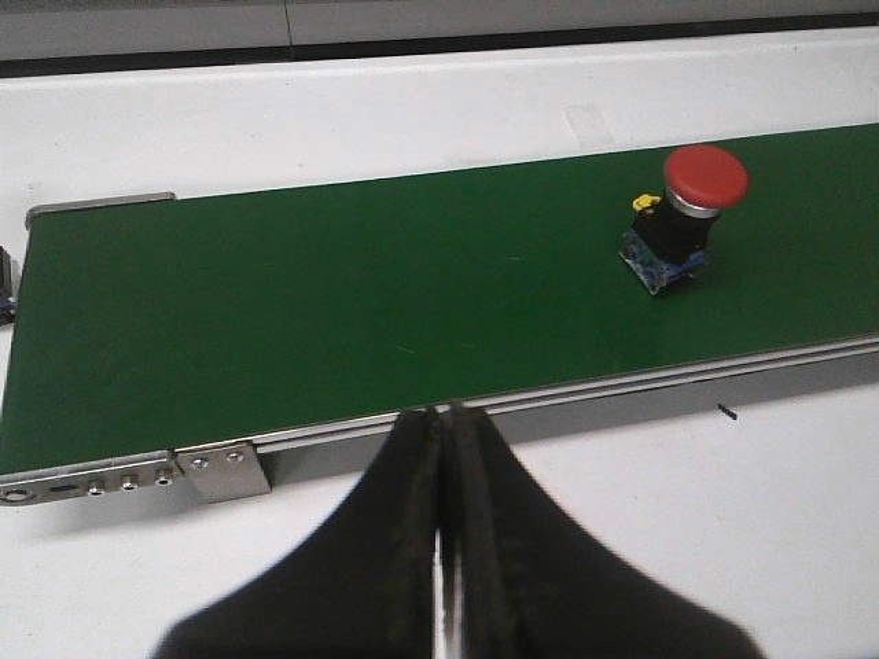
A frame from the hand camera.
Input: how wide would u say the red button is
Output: 3.6 cm
